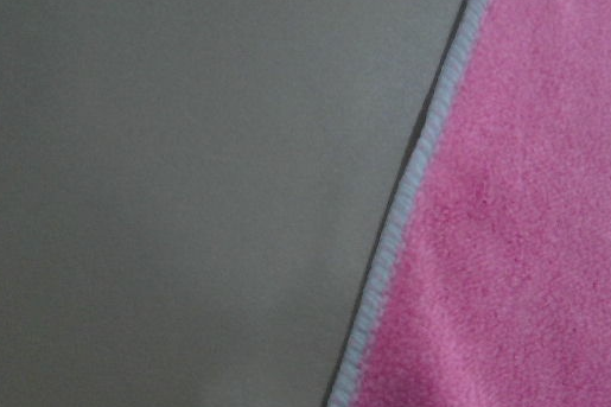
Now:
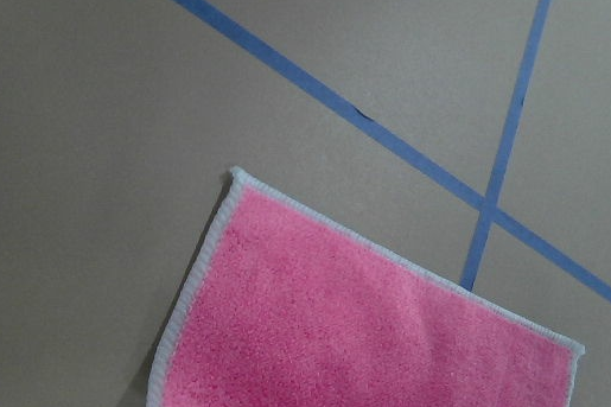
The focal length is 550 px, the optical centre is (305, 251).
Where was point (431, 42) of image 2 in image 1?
out of view
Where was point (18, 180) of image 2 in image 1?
out of view
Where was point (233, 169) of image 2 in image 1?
out of view
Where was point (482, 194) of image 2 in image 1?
out of view
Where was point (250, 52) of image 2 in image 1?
out of view
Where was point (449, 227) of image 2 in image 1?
out of view
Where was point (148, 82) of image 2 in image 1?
out of view
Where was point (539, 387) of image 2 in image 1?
out of view
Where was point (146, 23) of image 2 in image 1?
out of view
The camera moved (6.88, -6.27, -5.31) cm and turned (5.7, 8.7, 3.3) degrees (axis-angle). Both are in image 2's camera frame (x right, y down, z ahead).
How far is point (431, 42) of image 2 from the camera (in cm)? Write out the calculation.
In image 1: out of view, so can't triangulate
Estimated depth ≈ 33.2 cm
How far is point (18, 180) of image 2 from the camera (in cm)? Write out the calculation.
In image 1: out of view, so can't triangulate
Estimated depth ≈ 22.2 cm
